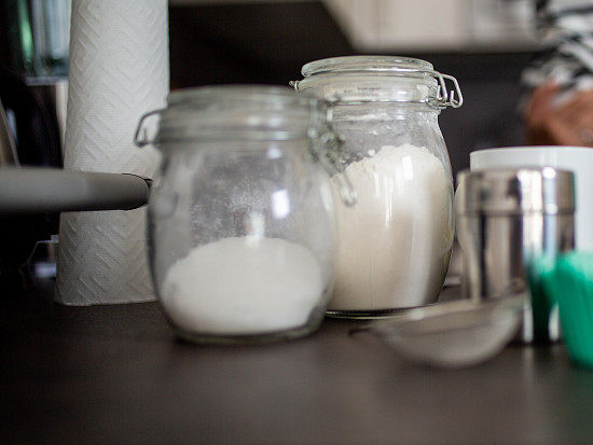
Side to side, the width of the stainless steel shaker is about seventy-two millimetres.
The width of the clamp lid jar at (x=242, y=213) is one hundred thirteen millimetres.
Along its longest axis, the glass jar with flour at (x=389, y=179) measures one hundred sixty-one millimetres.
